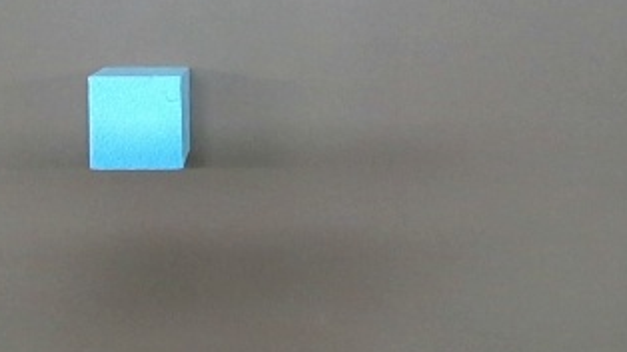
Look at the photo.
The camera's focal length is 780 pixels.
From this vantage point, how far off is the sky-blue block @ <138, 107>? 19.1in
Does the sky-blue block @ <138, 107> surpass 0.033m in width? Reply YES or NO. YES
